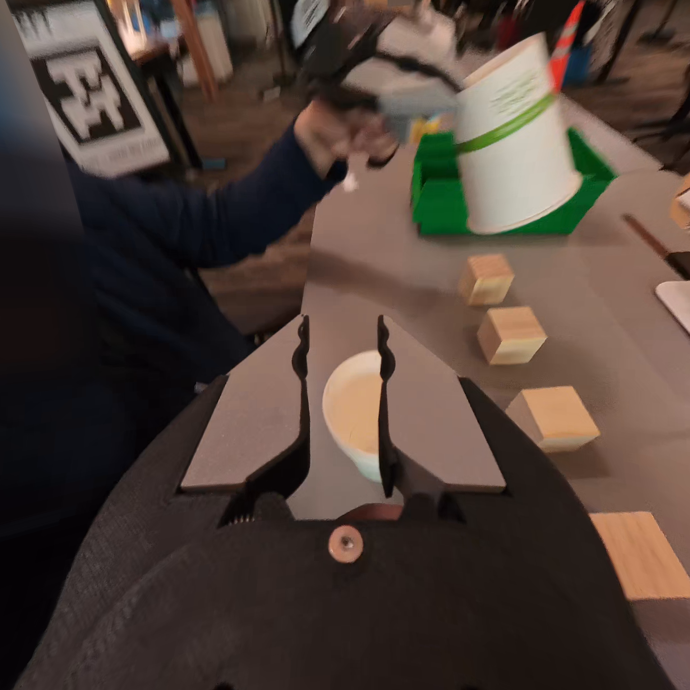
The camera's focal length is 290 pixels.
* **depth at the spot at pixel (526, 632):** 4.1 cm
* **further back: the spot at pixel (276, 433) or the spot at pixel (597, 481):** The spot at pixel (597, 481)
* **the spot at pixel (609, 267) camera distance:** 46.0 cm
* **estimated 3D distance, the spot at pixel (643, 525) to the spot at pixel (276, 433):** 30.8 cm
* **the spot at pixel (643, 525)-the spot at pixel (612, 234) closer to camera:** The spot at pixel (643, 525)
* **the spot at pixel (137, 288) distance to camera:** 36.1 cm
